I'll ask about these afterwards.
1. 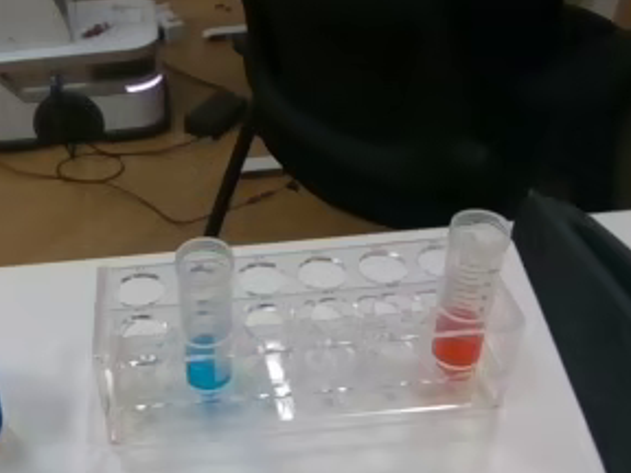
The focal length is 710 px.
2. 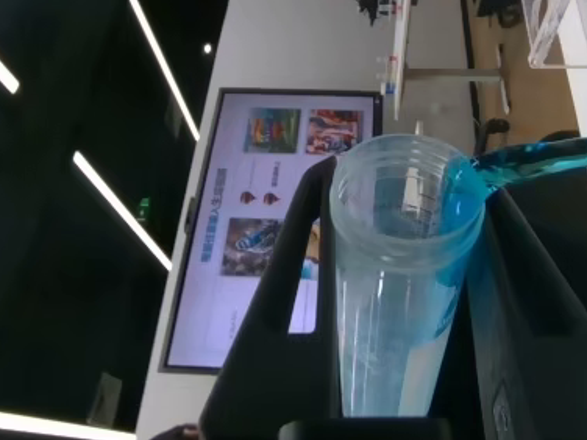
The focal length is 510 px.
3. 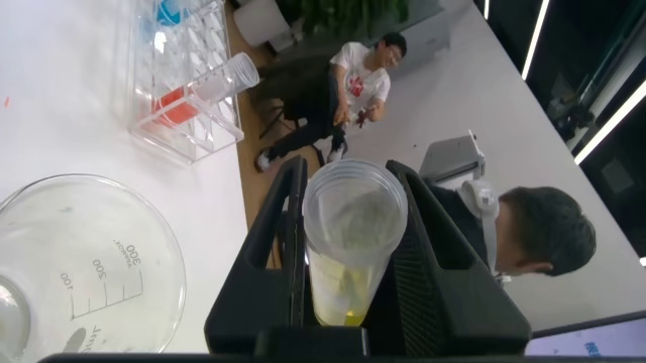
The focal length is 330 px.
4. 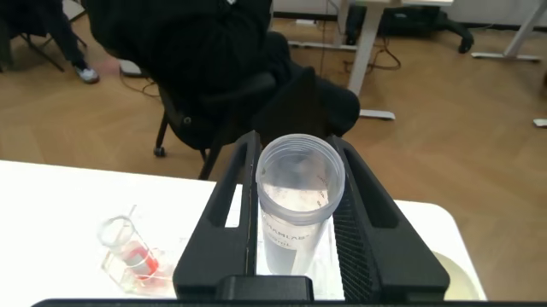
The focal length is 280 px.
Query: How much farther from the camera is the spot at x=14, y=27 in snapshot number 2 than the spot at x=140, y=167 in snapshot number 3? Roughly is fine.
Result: 3.7 metres
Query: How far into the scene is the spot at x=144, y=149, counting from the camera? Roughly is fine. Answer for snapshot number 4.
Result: ~1.5 metres
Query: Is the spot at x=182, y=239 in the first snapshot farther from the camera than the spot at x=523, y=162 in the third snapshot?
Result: no
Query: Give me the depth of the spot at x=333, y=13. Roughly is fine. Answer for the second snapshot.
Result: ~4.2 metres
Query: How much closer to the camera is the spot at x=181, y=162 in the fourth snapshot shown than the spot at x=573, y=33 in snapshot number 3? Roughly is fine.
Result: 2.5 metres
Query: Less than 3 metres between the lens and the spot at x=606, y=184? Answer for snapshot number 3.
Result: no
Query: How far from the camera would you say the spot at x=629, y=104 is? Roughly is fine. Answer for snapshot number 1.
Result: ~1.0 metres
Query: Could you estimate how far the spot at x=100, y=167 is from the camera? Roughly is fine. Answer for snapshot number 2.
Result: ~4.9 metres
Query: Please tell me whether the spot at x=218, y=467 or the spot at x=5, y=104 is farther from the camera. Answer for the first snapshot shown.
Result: the spot at x=5, y=104
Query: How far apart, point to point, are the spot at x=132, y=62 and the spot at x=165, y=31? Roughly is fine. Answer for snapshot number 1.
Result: ~0.7 metres
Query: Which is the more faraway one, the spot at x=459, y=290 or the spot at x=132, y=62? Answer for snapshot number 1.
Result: the spot at x=132, y=62
